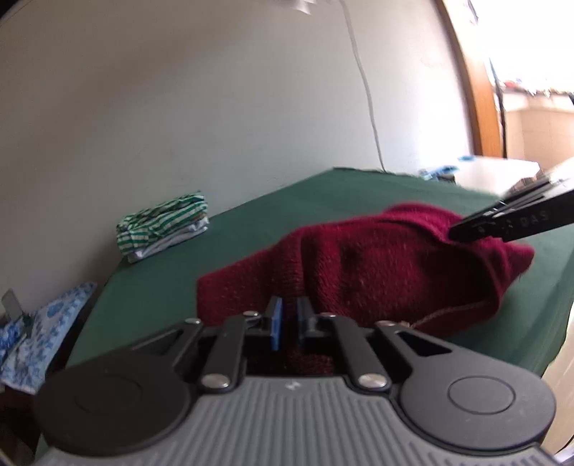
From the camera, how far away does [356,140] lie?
0.84 m

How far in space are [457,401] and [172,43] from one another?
94.0cm

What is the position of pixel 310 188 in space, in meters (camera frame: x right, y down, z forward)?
(0.037, -0.124, 0.666)

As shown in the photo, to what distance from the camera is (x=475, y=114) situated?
92.8cm

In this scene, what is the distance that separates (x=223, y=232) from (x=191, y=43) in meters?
0.61

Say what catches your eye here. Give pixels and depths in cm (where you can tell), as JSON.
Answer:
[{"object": "green table", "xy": [323, 200], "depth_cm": 54.3}, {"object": "dark red knitted sweater", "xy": [387, 265]}]

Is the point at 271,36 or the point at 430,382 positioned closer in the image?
the point at 430,382

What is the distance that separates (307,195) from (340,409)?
0.58 meters

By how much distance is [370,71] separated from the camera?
0.78m

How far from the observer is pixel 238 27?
63.8cm

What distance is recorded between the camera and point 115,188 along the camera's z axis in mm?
685

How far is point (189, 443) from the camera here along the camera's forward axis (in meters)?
0.04

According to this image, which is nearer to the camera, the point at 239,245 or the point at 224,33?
the point at 239,245

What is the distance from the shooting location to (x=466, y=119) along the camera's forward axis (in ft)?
3.04

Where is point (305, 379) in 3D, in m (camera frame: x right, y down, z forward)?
(0.003, 0.036, 0.061)

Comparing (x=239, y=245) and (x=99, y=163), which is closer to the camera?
(x=239, y=245)

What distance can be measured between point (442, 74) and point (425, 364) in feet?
3.93

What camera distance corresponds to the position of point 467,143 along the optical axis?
959mm
